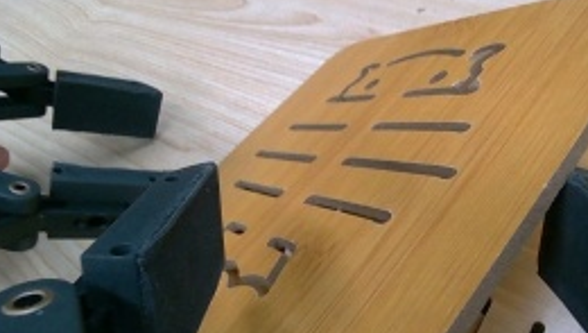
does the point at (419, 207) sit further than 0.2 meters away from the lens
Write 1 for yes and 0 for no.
0
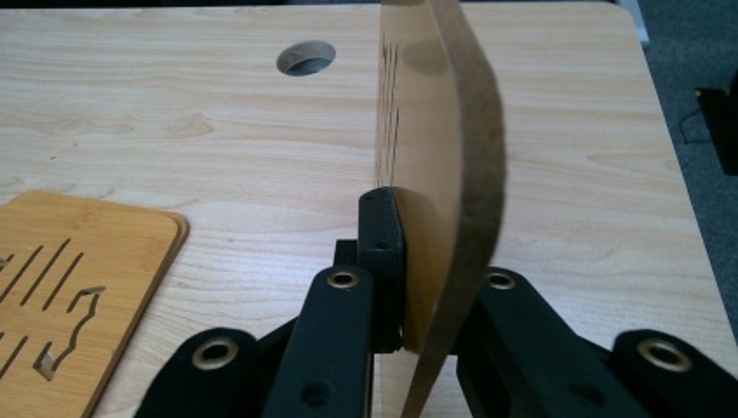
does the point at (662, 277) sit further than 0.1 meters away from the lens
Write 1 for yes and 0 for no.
1
